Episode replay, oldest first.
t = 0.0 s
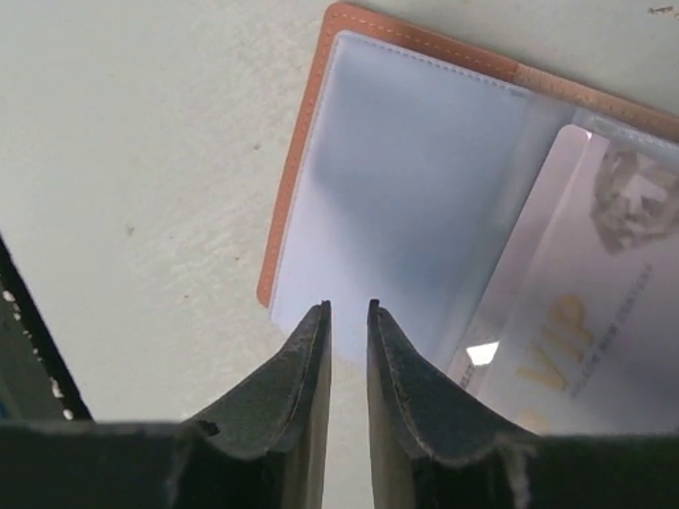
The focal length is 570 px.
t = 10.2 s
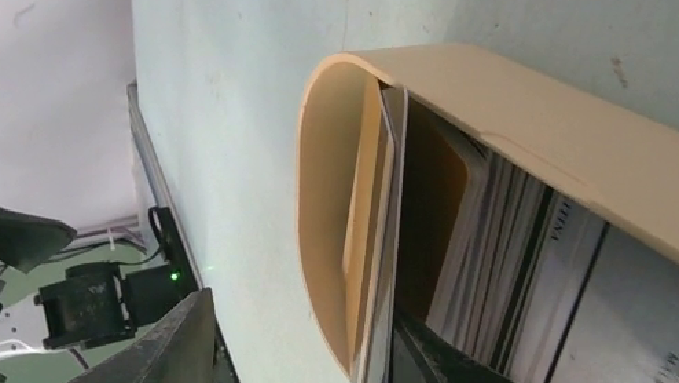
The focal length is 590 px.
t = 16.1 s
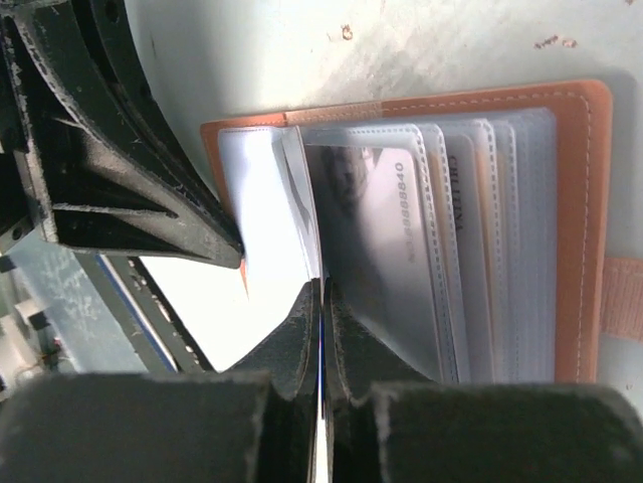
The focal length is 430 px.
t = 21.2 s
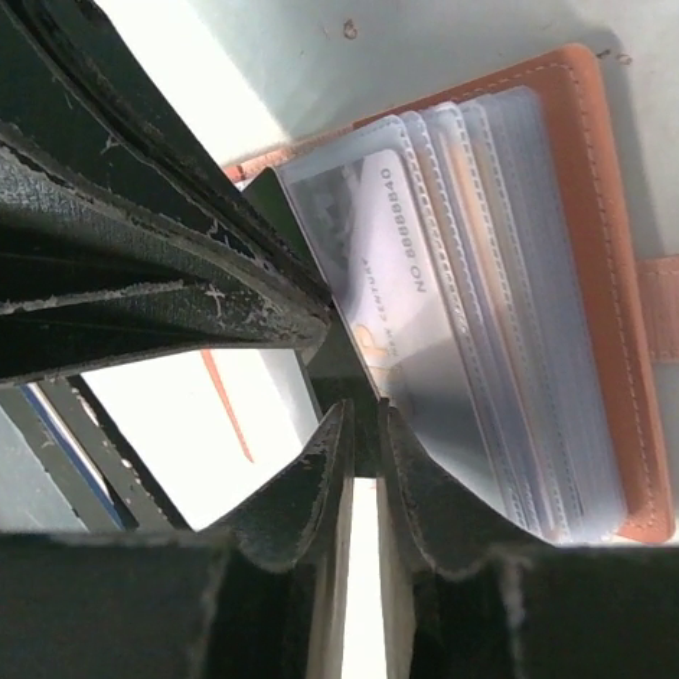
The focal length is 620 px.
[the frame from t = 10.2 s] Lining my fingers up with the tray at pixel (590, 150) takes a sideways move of 0.052 m to the right.
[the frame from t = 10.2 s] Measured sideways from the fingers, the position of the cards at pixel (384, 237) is 0.020 m to the right.
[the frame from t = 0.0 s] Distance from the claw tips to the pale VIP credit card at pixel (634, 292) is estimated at 0.069 m.
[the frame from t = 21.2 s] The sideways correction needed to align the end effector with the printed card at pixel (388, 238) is 0.005 m to the right.
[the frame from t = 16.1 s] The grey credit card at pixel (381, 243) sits 0.032 m from the gripper's fingertips.
